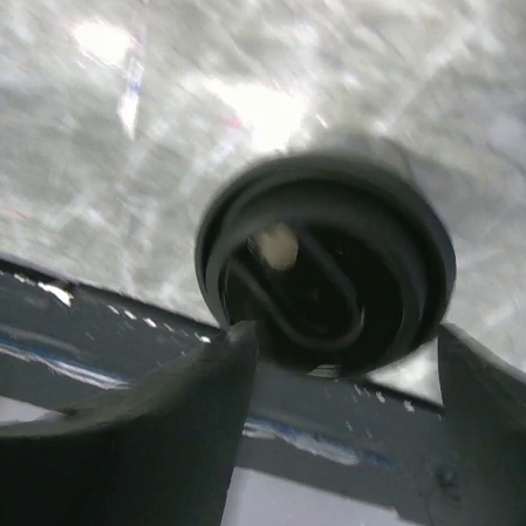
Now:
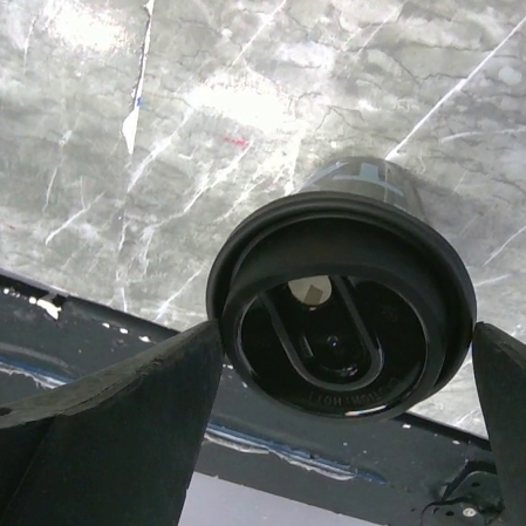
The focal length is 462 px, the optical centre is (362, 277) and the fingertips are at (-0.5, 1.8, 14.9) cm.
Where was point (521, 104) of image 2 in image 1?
[505, 75]
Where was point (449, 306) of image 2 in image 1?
[428, 264]
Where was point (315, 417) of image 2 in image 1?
[304, 380]
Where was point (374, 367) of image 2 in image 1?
[355, 325]
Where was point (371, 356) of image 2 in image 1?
[353, 313]
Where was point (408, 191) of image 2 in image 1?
[400, 165]
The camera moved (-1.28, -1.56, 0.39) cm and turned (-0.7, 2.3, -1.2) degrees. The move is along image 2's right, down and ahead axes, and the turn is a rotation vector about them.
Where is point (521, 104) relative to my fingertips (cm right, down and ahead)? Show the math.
Match in image 1: (505, 75)
Lens distortion: small
With the camera's turn undone = (505, 75) rotated by (0.7, -2.3, 1.2) degrees = (490, 73)
Disparity in x = 490 − 521 = -31 px
Pixels from centre = 490 − 362 = 128 px
Depth = (focal length × move right − pixels from centre × move ahead) / disparity = (462 × (-1.28) − 128 × 0.39) / (-31) = (-591.36 − 49.92) / (-31) = -641.28 / (-31) = 20.7 cm
Right of the camera = (x − centre x) × depth / focal length = (521 − 362) × 20.7 / 462 = 7.1 cm
Down from the camera = (y − centre y) × depth / focal length = (104 − 277) × 20.7 / 462 = -7.8 cm
Offset = (right, down, depth) − fingertips = (7.1, -7.8, 20.7) − (-0.5, 1.8, 14.9) = (7.6, -9.6, 5.8) cm
Between the fingers? no
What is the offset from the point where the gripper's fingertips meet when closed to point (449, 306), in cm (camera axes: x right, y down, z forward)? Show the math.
Match in image 1: (428, 264)
Lens distortion: small
With the camera's turn undone = (428, 264) rotated by (0.7, -2.3, 1.2) degrees = (410, 260)
Disparity in y = 260 − 306 = -46 px
Pixels from centre = 260 − 277 = -17 px
Depth = (focal length × move down − pixels from centre × move ahead) / disparity = (462 × (-1.56) − (-17) × 0.39) / (-46) = (-720.72 − (-6.63)) / (-46) = -714.09 / (-46) = 15.5 cm
Right of the camera = (x − centre x) × depth / focal length = (449 − 362) × 15.5 / 462 = 2.9 cm
Down from the camera = (y − centre y) × depth / focal length = (306 − 277) × 15.5 / 462 = 1.0 cm
Offset = (right, down, depth) − fingertips = (2.9, 1.0, 15.5) − (-0.5, 1.8, 14.9) = (3.4, -0.8, 0.6) cm
Between the fingers? maybe
